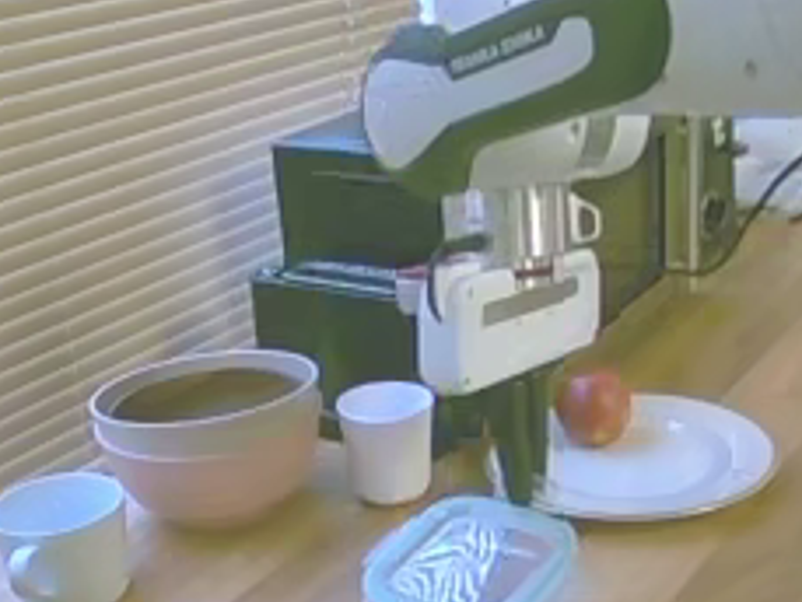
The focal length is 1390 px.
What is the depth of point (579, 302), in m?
1.000
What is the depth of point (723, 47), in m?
0.623
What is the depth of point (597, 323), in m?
1.024
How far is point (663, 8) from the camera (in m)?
0.627
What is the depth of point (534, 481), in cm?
97.9
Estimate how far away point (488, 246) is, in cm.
90.7
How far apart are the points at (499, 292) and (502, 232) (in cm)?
3.8
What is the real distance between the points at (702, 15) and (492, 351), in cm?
31.9
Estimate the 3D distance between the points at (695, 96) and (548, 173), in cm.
18.2
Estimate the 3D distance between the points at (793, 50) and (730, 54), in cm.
3.2
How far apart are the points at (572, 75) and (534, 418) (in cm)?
33.8
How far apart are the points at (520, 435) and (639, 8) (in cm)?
38.4
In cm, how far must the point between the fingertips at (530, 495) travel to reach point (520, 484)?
1.4
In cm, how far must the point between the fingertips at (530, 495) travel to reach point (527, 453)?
3.9
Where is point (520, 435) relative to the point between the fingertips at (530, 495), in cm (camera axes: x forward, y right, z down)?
-2.9, -0.9, -4.2
